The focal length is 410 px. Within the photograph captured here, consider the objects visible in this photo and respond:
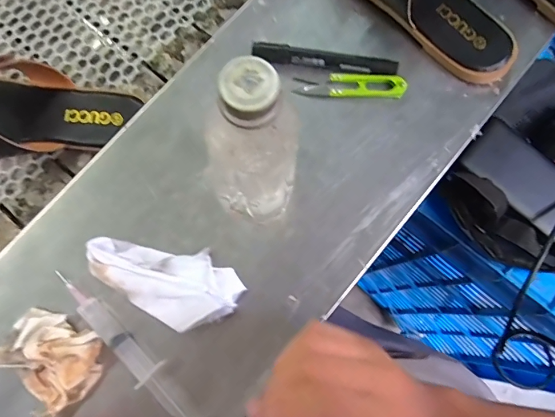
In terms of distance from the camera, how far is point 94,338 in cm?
31.8

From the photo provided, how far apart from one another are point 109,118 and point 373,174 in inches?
9.84

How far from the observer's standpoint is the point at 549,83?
1.566 ft

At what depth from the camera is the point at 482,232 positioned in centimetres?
44.9

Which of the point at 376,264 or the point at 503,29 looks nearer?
the point at 503,29

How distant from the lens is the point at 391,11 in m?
0.393

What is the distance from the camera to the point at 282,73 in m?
0.385

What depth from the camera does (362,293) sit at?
1.083 metres

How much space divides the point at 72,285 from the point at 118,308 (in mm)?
42

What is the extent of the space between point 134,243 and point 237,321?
110mm

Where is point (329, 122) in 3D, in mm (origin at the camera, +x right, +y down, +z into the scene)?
(47, -78, 380)

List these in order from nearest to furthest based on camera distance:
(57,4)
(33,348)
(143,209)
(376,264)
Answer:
(33,348) < (143,209) < (57,4) < (376,264)

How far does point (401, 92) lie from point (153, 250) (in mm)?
261

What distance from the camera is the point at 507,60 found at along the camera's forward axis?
1.254ft

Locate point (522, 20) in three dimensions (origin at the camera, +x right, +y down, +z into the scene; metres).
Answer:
(0.229, -0.175, 0.397)

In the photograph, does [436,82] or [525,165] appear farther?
[525,165]

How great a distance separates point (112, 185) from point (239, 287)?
0.140m

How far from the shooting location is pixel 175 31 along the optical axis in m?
0.429

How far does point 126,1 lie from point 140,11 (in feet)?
0.067

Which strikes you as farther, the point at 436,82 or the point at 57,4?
the point at 57,4

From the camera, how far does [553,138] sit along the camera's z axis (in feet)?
1.555

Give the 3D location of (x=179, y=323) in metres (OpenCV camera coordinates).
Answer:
(-0.078, 0.092, 0.327)

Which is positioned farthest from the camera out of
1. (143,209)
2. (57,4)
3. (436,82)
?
(57,4)
